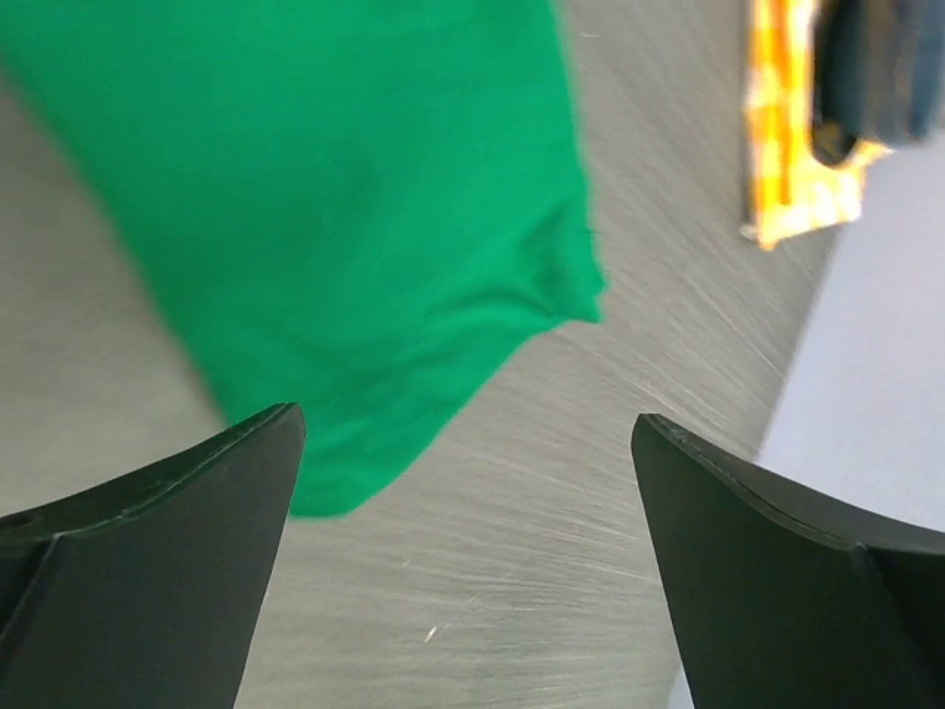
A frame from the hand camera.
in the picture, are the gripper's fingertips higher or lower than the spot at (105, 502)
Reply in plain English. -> In the picture, the gripper's fingertips appear higher than the spot at (105, 502).
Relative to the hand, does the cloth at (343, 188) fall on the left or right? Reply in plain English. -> Going by the photo, left.
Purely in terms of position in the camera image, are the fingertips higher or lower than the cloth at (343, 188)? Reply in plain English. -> The fingertips are lower in the camera image.
